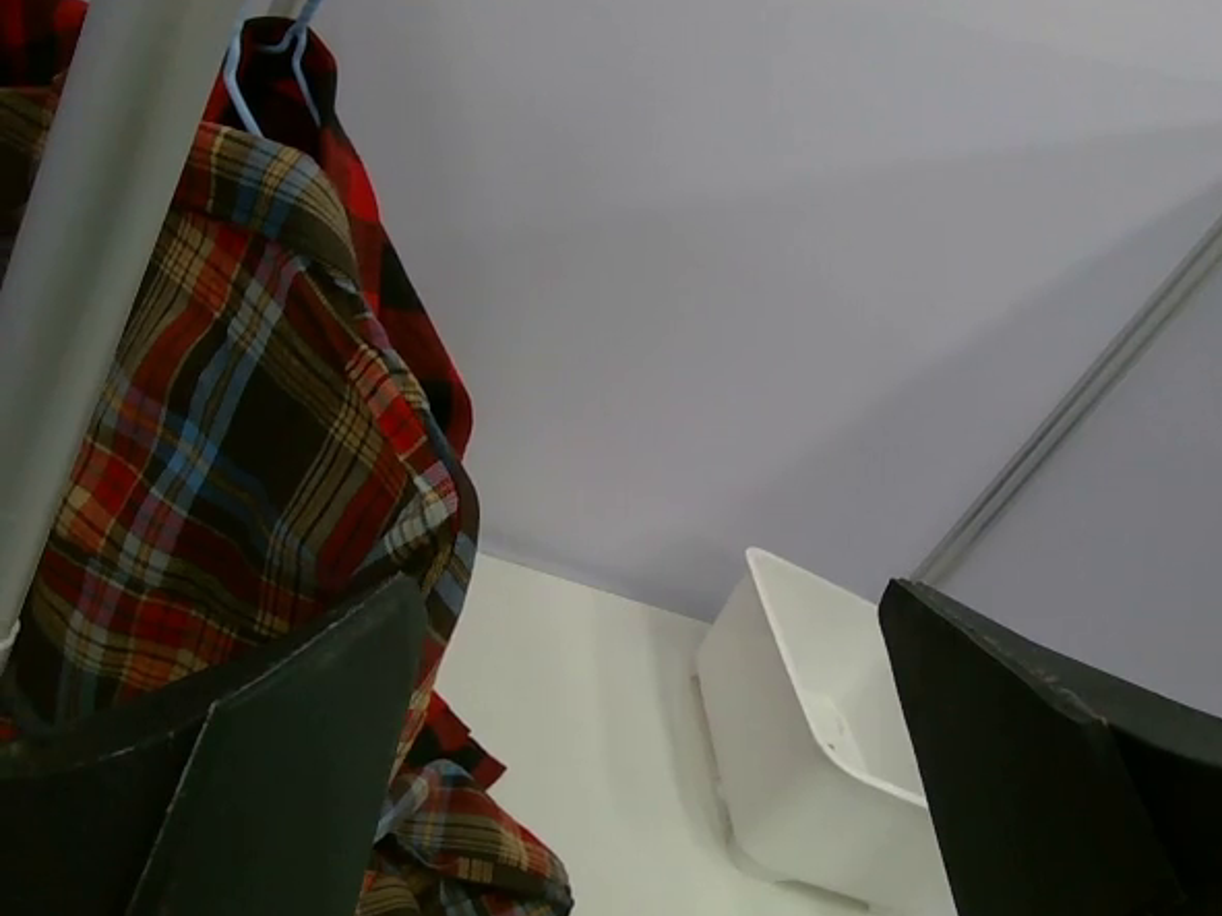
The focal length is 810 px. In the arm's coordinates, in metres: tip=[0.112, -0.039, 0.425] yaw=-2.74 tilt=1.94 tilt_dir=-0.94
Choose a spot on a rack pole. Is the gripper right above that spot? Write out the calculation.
Rack pole: pixel (149, 52)
Going straight down, the gripper lands: below the picture
Gap right in the picture ≈ -0.126 m
Gap up in the picture ≈ 0.036 m
Picture right, in the arm's axes = (cos(yaw), sin(yaw)) = (cos(-2.74), sin(-2.74)) = (-0.920, -0.391)
Picture up, in the arm's axes = (-sin(yaw), cos(yaw)) = (0.391, -0.920)
Move = gap right × picture right + gap up × picture up = -0.126 × (-0.920, -0.391) + 0.036 × (0.391, -0.920) = (0.130, 0.016) m
Target = tip + move = (0.112, -0.039) + (0.130, 0.016) = (0.242, -0.023) m
Distance to move = √(0.130² + 0.016²) = 0.131 m
Lined up (within 0.02 m)? 0.131 ≥ 0.02, so no
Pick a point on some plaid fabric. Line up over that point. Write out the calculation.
Plaid fabric: pixel (269, 470)
Going straight down, the gripper lands: below the picture
Gap right in the picture ≈ -0.106 m
Gap up in the picture ≈ 0.152 m
Picture right, in the arm's axes = (cos(yaw), sin(yaw)) = (cos(-2.74), sin(-2.74)) = (-0.920, -0.391)
Picture up, in the arm's axes = (-sin(yaw), cos(yaw)) = (0.391, -0.920)
Move = gap right × picture right + gap up × picture up = -0.106 × (-0.920, -0.391) + 0.152 × (0.391, -0.920) = (0.157, -0.098) m
Target = tip + move = (0.112, -0.039) + (0.157, -0.098) = (0.269, -0.137) m
Distance to move = √(0.157² + (-0.098)²) = 0.185 m
Lined up to begin with (within 0.02 m)? 0.185 ≥ 0.02, so no
